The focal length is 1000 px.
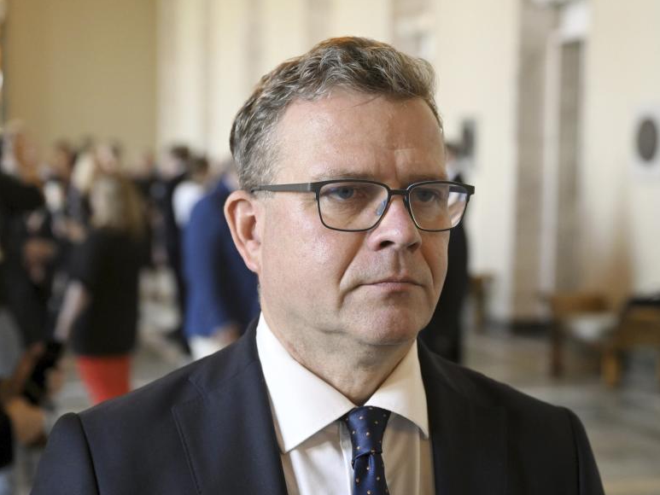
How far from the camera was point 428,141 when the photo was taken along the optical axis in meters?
1.69

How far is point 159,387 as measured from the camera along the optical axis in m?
1.75

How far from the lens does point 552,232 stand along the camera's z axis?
13122mm

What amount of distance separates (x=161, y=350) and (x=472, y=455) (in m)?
10.0

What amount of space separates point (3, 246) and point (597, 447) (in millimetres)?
4461

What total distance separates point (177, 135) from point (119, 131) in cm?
238

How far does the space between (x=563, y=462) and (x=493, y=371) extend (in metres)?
8.71

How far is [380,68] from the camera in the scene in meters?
1.68

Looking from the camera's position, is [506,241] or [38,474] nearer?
[38,474]

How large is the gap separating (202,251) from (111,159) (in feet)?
17.7

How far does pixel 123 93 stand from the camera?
32.2 m

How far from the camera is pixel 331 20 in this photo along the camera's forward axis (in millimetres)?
19799

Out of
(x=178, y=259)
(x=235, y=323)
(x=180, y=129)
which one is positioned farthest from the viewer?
(x=180, y=129)

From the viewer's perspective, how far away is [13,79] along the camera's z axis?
30884 millimetres

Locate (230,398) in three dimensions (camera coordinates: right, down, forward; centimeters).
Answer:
(-17, 26, 174)

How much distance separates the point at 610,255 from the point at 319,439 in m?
10.0

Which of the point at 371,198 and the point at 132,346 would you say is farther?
the point at 132,346

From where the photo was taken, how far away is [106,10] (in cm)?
3208

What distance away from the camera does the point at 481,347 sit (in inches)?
477

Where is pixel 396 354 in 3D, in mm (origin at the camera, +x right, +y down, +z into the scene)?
(115, 185, 1724)

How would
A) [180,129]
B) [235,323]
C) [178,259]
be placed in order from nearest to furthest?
[235,323]
[178,259]
[180,129]

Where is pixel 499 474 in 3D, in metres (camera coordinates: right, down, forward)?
(0.30, 0.40, 1.73)

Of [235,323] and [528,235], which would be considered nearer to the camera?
[235,323]
